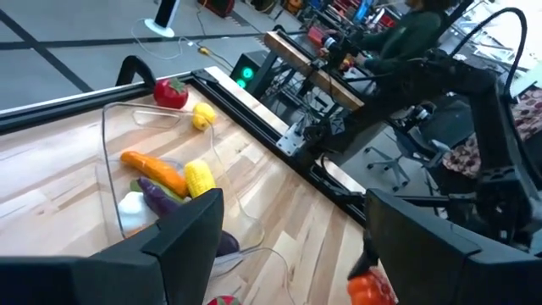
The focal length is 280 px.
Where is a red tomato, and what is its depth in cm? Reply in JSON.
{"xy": [170, 94], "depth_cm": 56.5}
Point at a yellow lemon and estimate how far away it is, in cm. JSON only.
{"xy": [204, 118], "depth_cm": 59.8}
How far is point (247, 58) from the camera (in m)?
2.190
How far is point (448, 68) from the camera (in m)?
0.444
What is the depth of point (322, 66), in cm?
166.8
